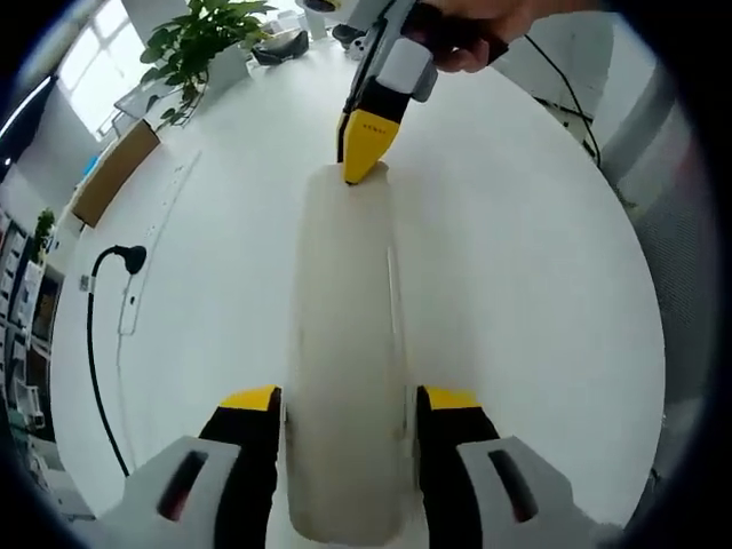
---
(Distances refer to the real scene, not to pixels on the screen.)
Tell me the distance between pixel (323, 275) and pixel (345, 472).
roughly 0.107 metres
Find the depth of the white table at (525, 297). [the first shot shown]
roughly 0.141 metres
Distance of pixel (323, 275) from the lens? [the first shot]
roughly 0.136 metres
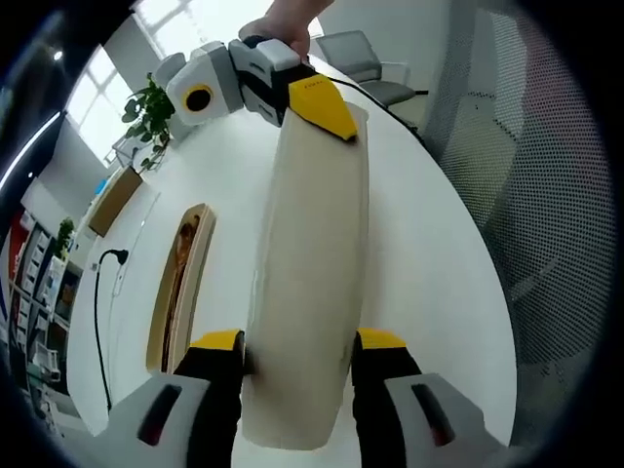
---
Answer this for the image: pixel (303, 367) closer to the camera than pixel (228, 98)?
yes
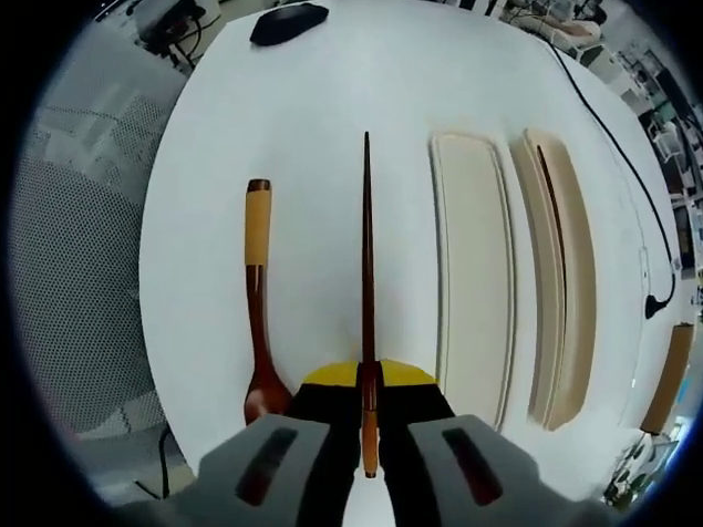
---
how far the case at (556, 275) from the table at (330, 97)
roughly 0.223 metres
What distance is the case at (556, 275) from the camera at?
roughly 0.123 metres
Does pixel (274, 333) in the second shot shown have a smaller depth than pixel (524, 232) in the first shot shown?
yes
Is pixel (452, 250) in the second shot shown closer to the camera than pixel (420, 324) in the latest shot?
no
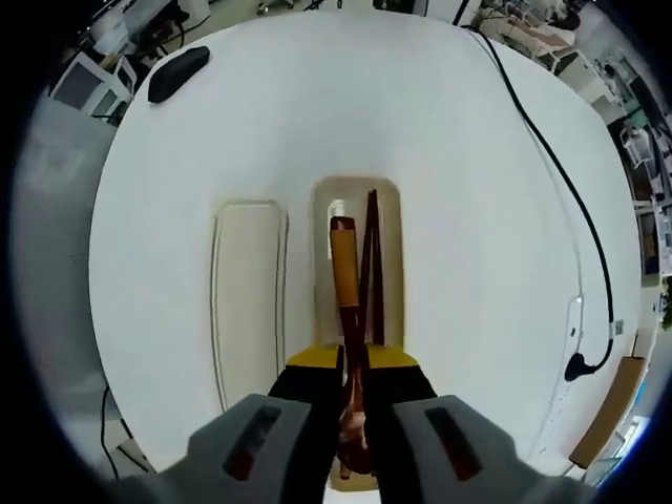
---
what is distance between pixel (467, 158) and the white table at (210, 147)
roughly 0.223 metres
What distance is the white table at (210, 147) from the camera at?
roughly 0.153 metres
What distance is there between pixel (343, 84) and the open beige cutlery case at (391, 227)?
roughly 0.142 metres
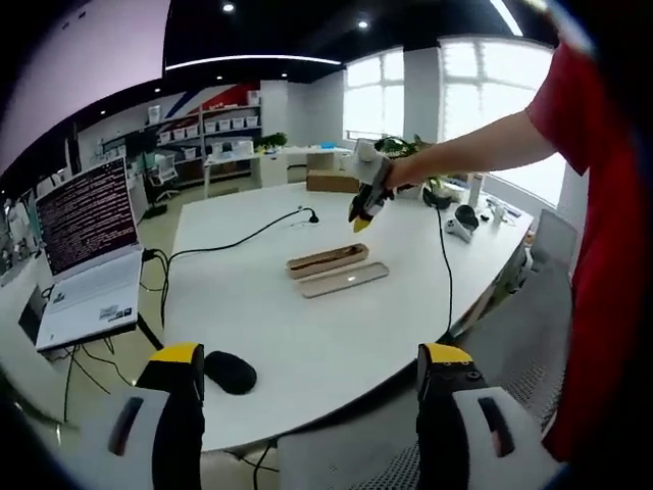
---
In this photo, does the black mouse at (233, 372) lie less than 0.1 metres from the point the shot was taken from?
no
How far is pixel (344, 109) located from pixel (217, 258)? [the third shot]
roughly 0.142 metres
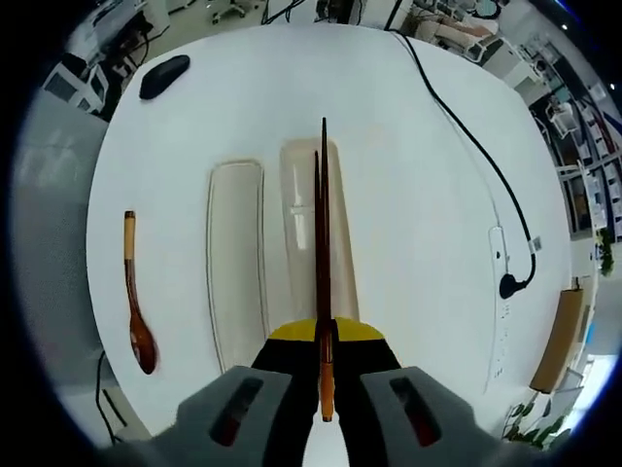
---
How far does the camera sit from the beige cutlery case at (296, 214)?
roughly 0.187 metres
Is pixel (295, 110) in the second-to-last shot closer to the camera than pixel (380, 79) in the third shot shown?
no
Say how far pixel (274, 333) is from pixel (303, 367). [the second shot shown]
roughly 0.021 metres
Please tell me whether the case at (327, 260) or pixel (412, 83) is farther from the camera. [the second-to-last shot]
pixel (412, 83)
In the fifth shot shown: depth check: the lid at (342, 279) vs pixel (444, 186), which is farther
pixel (444, 186)
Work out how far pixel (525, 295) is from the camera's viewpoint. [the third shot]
roughly 0.130 metres
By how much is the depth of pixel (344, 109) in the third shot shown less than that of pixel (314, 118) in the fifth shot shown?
4.557 metres
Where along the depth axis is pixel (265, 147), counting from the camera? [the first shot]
roughly 0.257 metres
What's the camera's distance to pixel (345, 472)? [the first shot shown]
roughly 0.089 metres
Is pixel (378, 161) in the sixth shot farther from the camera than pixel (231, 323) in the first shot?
yes
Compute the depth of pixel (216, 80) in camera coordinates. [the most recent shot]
roughly 0.210 metres
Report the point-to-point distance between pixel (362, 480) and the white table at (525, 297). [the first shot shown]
roughly 0.152 metres
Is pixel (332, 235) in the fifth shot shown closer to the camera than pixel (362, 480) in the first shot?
no
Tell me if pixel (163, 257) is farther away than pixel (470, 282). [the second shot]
yes
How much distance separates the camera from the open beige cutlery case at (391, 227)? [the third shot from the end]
roughly 0.146 metres
